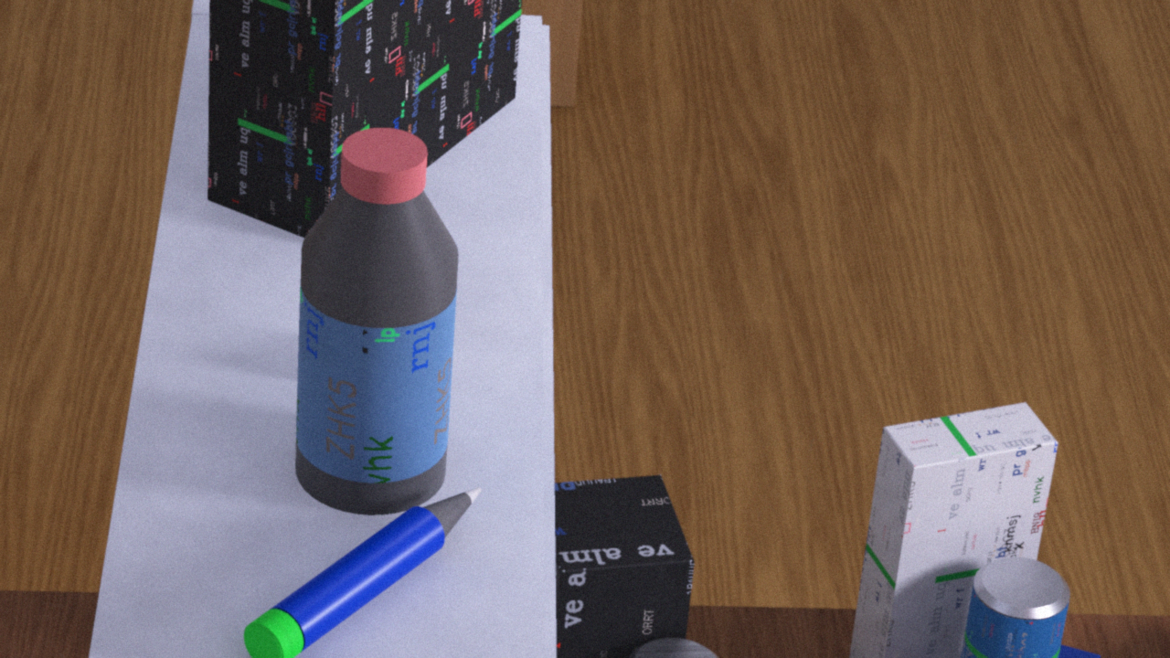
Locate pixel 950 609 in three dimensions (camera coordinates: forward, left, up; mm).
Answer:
(1953, -207, -159)

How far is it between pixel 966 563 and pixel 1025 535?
0.037 meters

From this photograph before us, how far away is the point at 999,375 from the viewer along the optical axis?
362.5 cm

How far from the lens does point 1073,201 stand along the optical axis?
3920 mm

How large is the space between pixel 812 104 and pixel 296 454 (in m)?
2.818

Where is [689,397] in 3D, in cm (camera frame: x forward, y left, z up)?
(355.3, -10.8, -7.0)

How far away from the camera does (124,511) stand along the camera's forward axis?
1.261 m

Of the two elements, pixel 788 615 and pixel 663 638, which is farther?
pixel 788 615

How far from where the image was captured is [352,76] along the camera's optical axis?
138.2 centimetres

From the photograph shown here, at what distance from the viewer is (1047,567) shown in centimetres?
190.5

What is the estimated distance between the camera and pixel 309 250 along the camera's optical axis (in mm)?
1228

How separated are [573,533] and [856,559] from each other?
155.0 centimetres

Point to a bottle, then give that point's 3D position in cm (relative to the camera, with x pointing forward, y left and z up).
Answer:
(376, 334), at (122.4, 7.4, -0.2)

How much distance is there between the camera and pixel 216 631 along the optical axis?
1.209m

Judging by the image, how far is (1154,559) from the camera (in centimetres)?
338.2

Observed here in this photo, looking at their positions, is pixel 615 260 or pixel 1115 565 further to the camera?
pixel 615 260

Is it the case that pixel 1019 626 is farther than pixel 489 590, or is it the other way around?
pixel 1019 626

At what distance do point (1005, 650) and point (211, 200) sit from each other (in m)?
0.637
